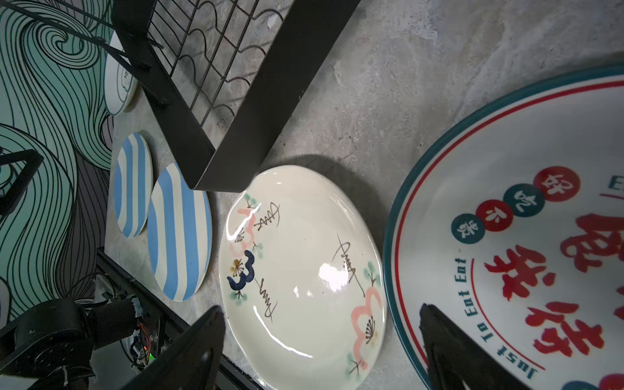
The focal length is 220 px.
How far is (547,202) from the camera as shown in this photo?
0.416 ft

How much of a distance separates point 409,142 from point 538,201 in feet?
0.272

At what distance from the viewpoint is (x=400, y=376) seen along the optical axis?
173 millimetres

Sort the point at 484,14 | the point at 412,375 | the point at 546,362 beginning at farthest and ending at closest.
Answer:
the point at 412,375, the point at 484,14, the point at 546,362

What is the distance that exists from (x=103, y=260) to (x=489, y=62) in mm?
823

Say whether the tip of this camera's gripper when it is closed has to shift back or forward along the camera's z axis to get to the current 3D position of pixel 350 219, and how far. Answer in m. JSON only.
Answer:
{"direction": "forward", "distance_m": 0.084}

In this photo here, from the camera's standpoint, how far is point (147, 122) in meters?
0.444

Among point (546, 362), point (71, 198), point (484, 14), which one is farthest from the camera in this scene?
point (71, 198)

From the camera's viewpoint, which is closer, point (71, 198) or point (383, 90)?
point (383, 90)

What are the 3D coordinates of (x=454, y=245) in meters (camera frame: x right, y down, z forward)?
(0.092, 0.034, 0.151)

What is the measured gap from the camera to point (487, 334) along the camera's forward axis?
5.51 inches

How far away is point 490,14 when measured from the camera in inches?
5.71

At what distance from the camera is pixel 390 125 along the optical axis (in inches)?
7.04

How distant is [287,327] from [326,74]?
24.5cm

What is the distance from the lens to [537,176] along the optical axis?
12.9cm

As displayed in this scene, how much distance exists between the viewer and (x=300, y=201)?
21.9 centimetres

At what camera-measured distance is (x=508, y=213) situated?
136 mm

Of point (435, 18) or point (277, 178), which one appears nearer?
point (435, 18)

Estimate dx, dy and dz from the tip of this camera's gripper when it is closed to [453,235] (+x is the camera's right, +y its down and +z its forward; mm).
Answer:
(93, -23, 57)

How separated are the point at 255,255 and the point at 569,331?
0.250 metres

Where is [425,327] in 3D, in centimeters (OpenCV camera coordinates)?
(4.3, 5.2, 8.9)

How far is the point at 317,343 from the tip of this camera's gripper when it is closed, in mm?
142

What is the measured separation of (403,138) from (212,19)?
1.058 ft

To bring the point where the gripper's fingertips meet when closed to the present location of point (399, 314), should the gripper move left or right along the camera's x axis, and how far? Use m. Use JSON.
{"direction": "right", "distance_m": 0.057}

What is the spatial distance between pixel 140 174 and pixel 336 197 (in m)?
0.462

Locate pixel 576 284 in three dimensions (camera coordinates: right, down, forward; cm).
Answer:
(14.0, 4.8, 12.0)
